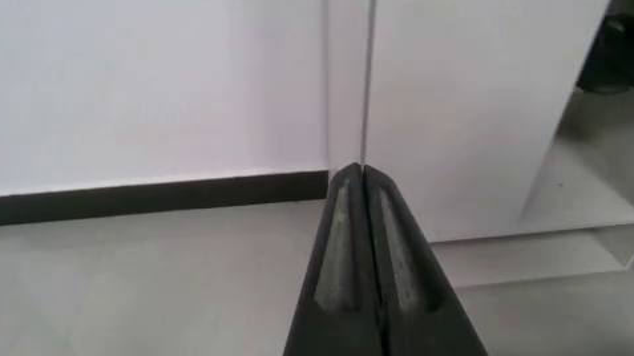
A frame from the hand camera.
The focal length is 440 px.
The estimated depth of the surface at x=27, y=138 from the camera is 650 millimeters.
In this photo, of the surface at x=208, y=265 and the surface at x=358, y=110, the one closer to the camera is the surface at x=358, y=110.
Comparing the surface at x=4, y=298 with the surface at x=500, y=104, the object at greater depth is the surface at x=4, y=298.
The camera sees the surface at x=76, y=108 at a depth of 629 millimeters.
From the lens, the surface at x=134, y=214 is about 736 millimeters away.
